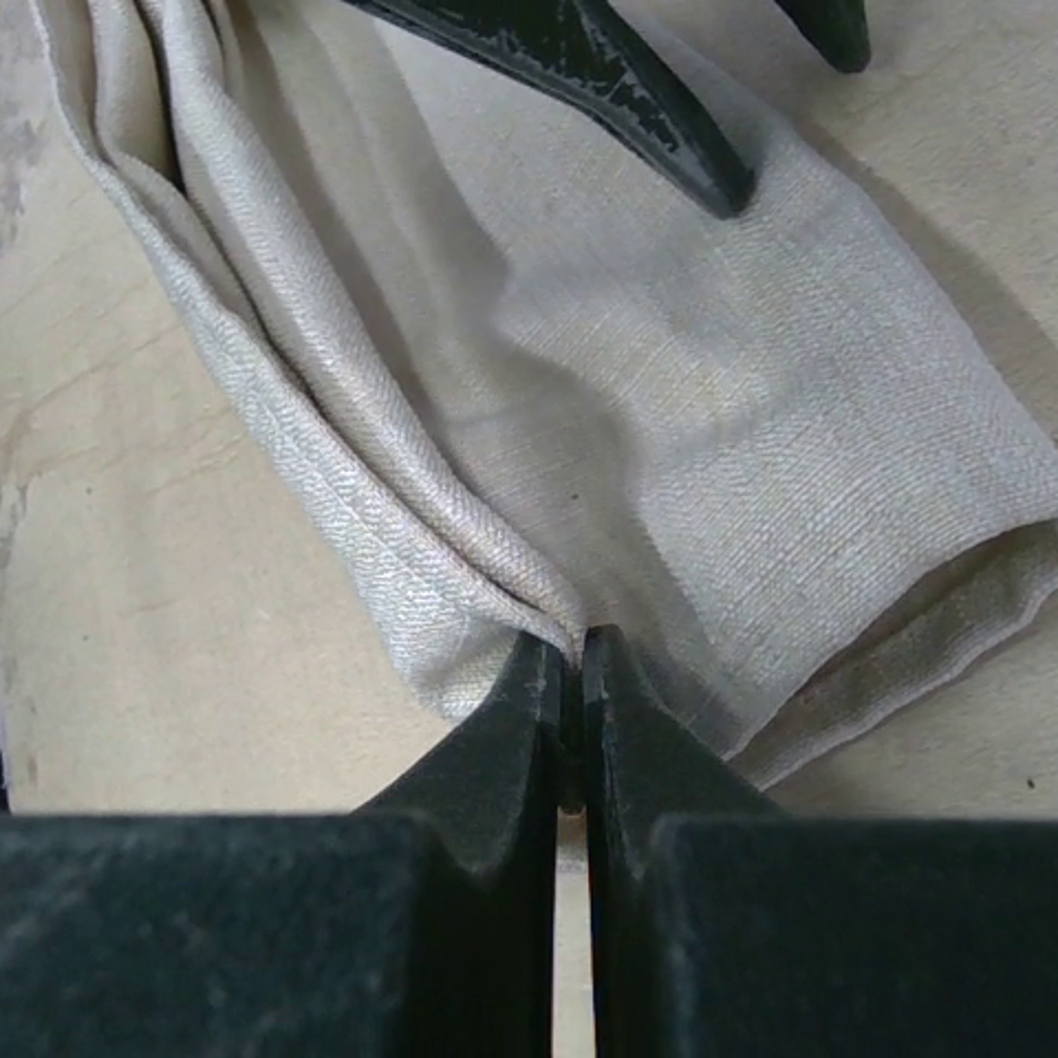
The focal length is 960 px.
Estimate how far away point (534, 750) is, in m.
0.094
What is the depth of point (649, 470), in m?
0.156
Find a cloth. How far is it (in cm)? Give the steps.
Pixel: (633, 413)
Endpoints: (283, 471), (805, 145)
Size in the image = √((805 - 283)² + (471 - 145)²) = 615 px
Actual size ≈ 9.8 cm
Depth = focal length · actual size / size in the image = 960 · 9.8 / 615 = 15.3 cm
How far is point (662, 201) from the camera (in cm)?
16.6
